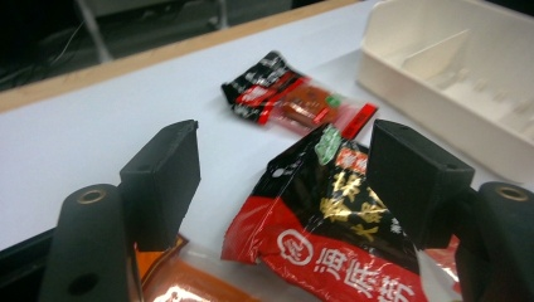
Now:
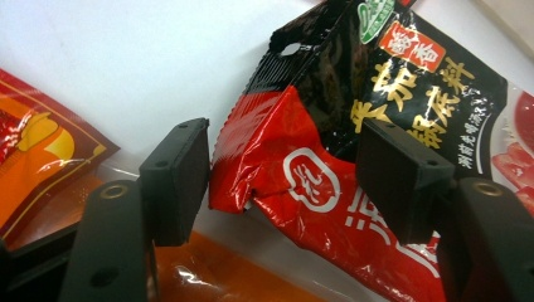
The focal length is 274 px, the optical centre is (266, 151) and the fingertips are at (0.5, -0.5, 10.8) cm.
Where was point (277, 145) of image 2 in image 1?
[273, 229]
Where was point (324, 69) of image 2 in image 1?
[298, 184]
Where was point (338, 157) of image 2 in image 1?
[312, 233]
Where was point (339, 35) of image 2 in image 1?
[305, 164]
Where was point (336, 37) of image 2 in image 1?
[304, 165]
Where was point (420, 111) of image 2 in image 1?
[365, 200]
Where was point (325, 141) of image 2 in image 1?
[303, 225]
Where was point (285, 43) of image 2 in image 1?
[275, 168]
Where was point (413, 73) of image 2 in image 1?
[358, 177]
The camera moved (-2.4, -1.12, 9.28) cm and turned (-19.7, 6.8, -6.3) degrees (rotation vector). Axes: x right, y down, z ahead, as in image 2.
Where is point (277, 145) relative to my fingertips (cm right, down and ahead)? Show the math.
In image 1: (273, 229)
Lens distortion: small
With the camera's turn undone = (273, 229) rotated by (19.7, -6.8, 6.3) degrees = (237, 131)
Shift in x = 237 - 277 = -40 px
Pixels from centre = 237 - 266 = -29 px
Depth = (focal length * move right - pixels from centre * move ahead) / shift = (274 * (-2.4) - (-29) * 9.28) / (-40) = (-657.6 - (-269.12)) / (-40) = -388.48 / (-40) = 9.7 cm
Right of the camera = (x - centre x) * depth / focal length = (277 - 266) * 9.7 / 274 = 0.4 cm
Down from the camera = (y - centre y) * depth / focal length = (145 - 151) * 9.7 / 274 = -0.2 cm
From the fingertips = (right, down, depth) - fingertips = (0.4, -0.2, 9.7) - (0.5, -0.5, 10.8) = (-0.1, 0.3, -1.1) cm
Between the fingers? yes
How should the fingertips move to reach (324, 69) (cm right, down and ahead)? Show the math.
In image 1: (298, 184)
Lens distortion: small
With the camera's turn undone = (298, 184) rotated by (19.7, -6.8, 6.3) degrees = (267, 90)
Shift in x = 267 - 324 = -57 px
Pixels from centre = 267 - 266 = 1 px
Depth = (focal length * move right - pixels from centre * move ahead) / shift = (274 * (-2.4) - 1 * 9.28) / (-57) = (-657.6 - 9.28) / (-57) = -666.88 / (-57) = 11.7 cm
Right of the camera = (x - centre x) * depth / focal length = (324 - 266) * 11.7 / 274 = 2.5 cm
Down from the camera = (y - centre y) * depth / focal length = (69 - 151) * 11.7 / 274 = -3.5 cm
From the fingertips = (right, down, depth) - fingertips = (2.5, -3.5, 11.7) - (0.5, -0.5, 10.8) = (2.0, -3.0, 0.9) cm
Between the fingers? no
